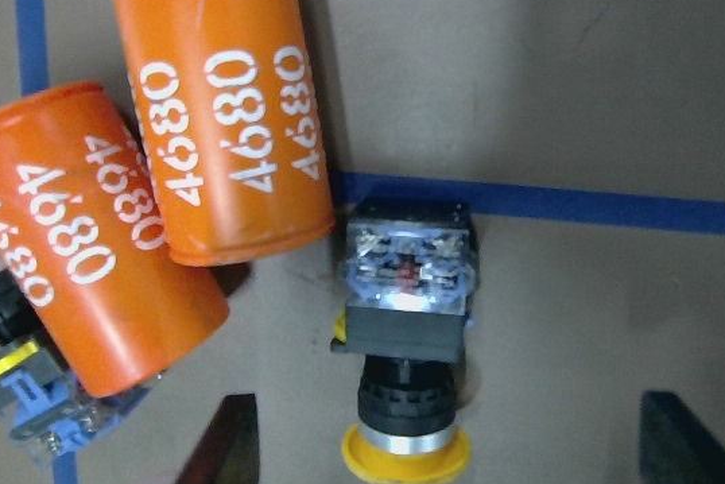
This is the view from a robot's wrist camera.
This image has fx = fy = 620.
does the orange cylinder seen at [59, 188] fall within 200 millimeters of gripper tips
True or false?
True.
